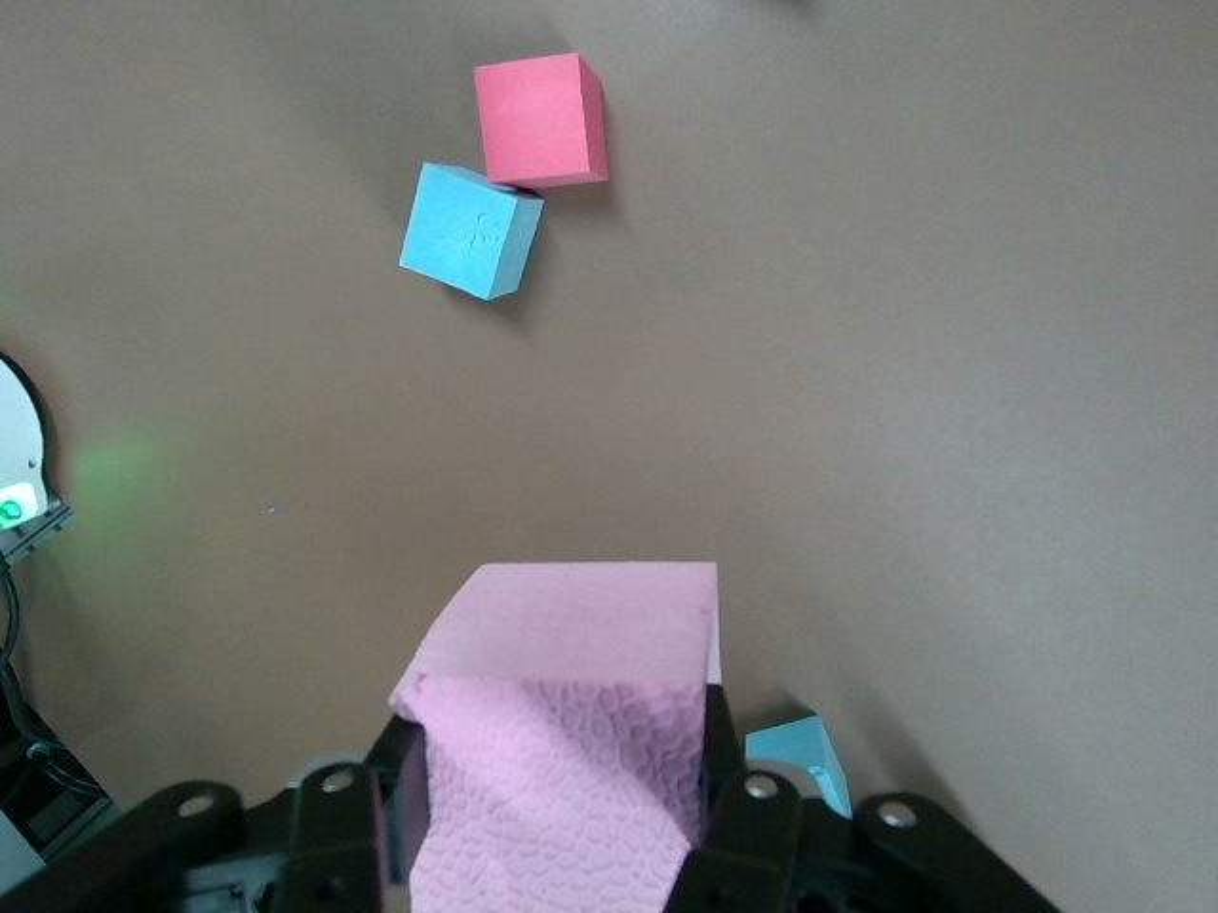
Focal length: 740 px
The real-world width of the loose light blue block at pixel (471, 227) is close to 0.076 m.
Looking through the camera, the loose light blue block at pixel (471, 227) is about 0.426 m away.
The distance from the camera to the tilted pink block at pixel (569, 628) is 0.150 m.
